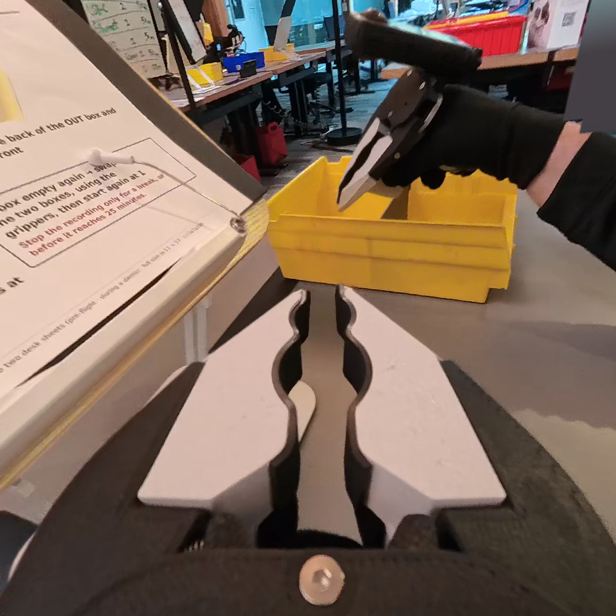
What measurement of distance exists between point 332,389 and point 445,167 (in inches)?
11.14

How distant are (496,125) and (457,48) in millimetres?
76

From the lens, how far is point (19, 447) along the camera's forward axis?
0.14 meters

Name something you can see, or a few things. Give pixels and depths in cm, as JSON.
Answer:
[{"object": "yellow bin", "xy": [388, 257], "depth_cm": 41.6}, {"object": "grey table", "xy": [547, 388], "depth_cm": 30.5}, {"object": "tilted stand", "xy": [33, 224], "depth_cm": 19.2}]

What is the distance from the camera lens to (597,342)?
0.34 meters

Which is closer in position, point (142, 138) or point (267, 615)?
point (267, 615)

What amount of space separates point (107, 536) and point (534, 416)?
322mm

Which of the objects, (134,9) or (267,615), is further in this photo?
(134,9)

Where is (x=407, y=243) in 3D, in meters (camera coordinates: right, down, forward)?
(0.111, -0.069, 0.393)

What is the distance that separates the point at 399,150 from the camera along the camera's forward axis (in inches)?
14.58

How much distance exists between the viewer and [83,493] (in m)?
0.06

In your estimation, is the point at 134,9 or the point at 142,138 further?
the point at 134,9

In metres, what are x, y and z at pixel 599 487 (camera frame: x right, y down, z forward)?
(0.205, 0.126, 0.235)

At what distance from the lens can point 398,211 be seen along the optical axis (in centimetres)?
51.7

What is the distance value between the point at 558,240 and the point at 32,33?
0.58 metres

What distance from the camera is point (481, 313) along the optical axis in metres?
0.40

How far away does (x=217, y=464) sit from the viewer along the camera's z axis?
0.07m

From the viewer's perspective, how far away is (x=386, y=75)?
1.50 metres
